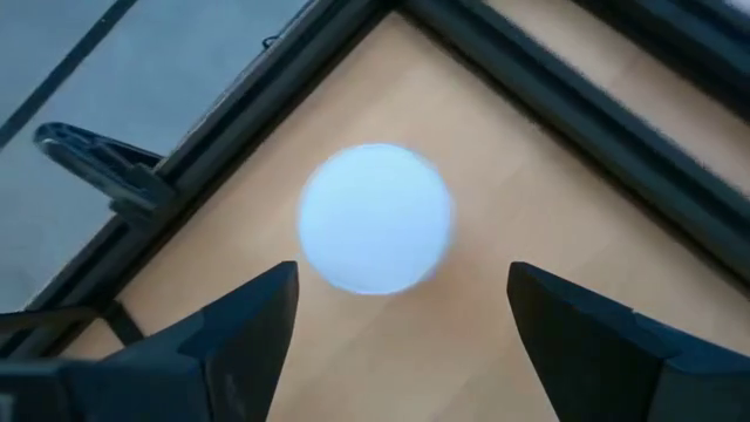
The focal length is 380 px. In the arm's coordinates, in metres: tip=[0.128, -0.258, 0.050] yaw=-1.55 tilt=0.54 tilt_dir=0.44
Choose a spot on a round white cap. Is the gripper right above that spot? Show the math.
Round white cap: at (375, 219)
Going straight down, the gripper lands at: (409, 273)
Error right in the picture ≈ -0.010 m
Error up in the picture ≈ 0.015 m
Picture right, in the arm's axes = (cos(yaw), sin(yaw)) = (cos(-1.55), sin(-1.55)) = (0.021, -1.000)
Picture up, in the arm's axes = (-sin(yaw), cos(yaw)) = (1.000, 0.021)
Move = error right * picture right + error up * picture up = -0.010 * (0.021, -1.000) + 0.015 * (1.000, 0.021) = (0.015, 0.010) m
New position = tip + move = (0.128, -0.258) + (0.015, 0.010) = (0.143, -0.248) m
Length of the move = sqrt(0.015^2 + 0.010^2) = 0.018 m
Lined up (within 0.02 m)? 0.018 < 0.02, so yes
